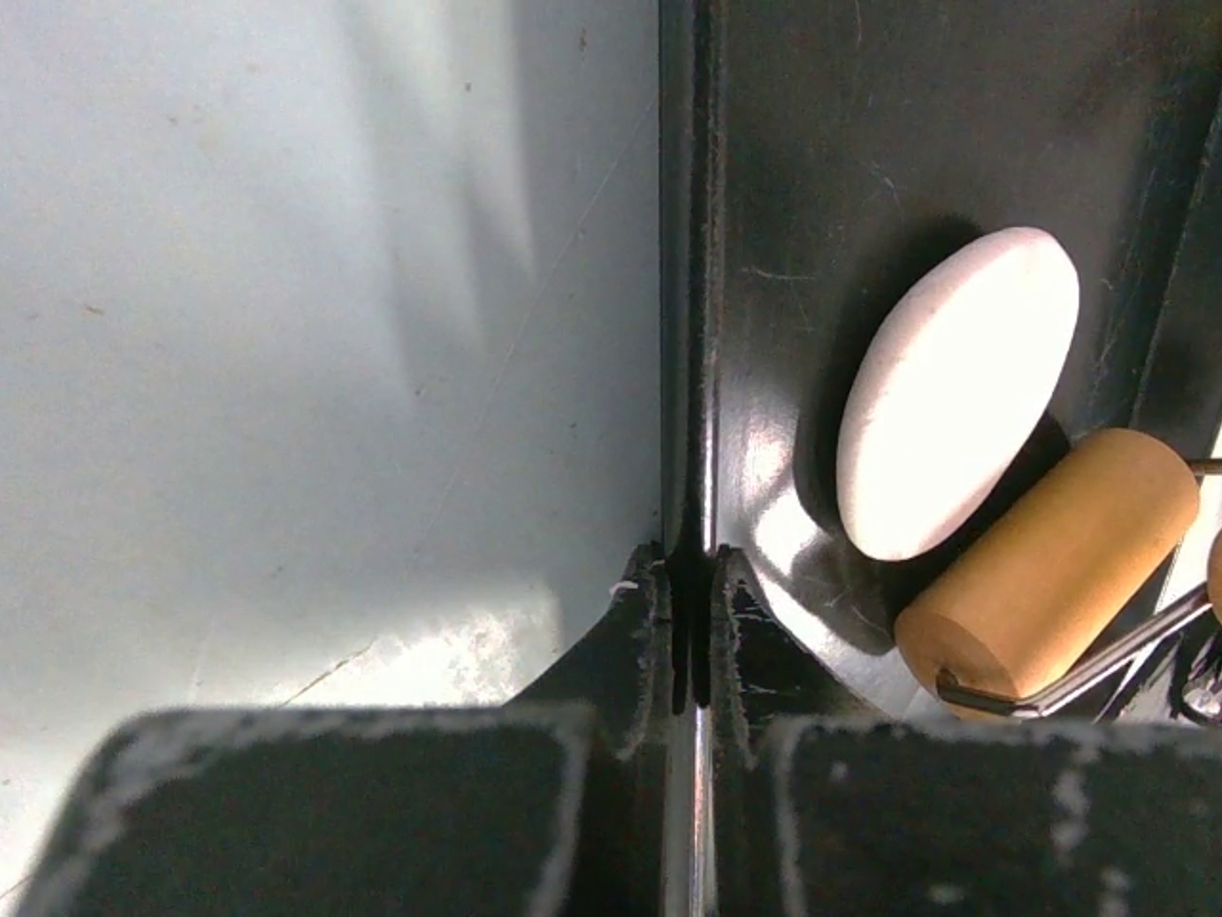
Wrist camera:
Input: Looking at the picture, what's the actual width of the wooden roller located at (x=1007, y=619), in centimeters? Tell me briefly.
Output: My estimate is 3.7 cm.
